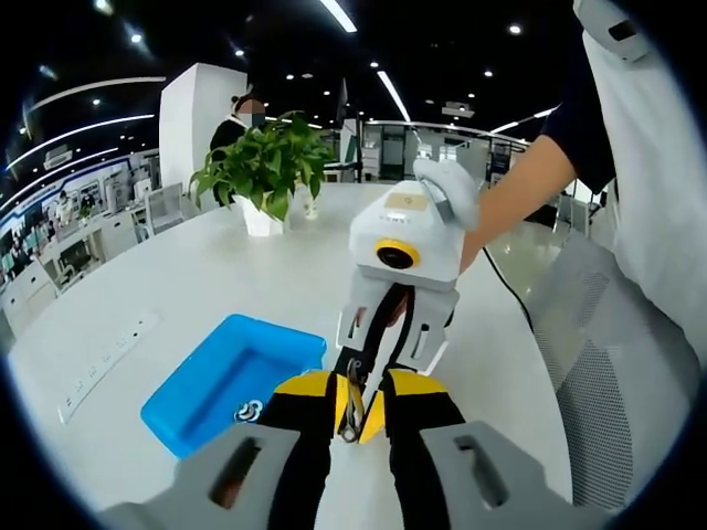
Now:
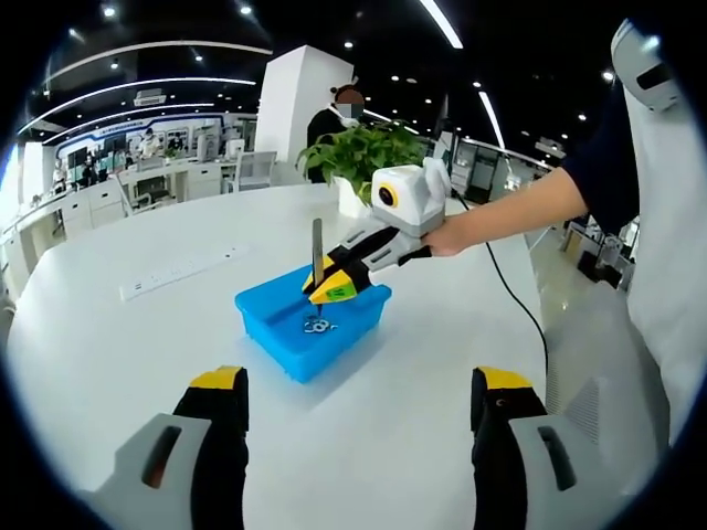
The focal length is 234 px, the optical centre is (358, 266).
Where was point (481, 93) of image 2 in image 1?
[379, 72]
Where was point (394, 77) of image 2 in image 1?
[290, 76]
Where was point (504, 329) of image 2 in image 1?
[477, 325]
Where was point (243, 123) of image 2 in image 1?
[149, 160]
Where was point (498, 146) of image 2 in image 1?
[404, 120]
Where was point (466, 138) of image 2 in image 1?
[370, 120]
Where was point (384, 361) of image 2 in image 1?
hidden
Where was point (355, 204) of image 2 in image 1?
[262, 221]
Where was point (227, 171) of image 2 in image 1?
[141, 216]
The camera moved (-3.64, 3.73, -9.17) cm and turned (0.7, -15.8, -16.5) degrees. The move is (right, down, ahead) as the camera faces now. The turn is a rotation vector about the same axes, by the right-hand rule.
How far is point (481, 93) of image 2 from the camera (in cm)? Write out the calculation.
Same point in image 1: (379, 72)
Lens distortion: too large to triangulate
Depth by eye ~ 283.4 cm
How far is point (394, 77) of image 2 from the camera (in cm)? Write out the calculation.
Same point in image 1: (290, 76)
Lens distortion: too large to triangulate
Depth by eye ~ 326.8 cm
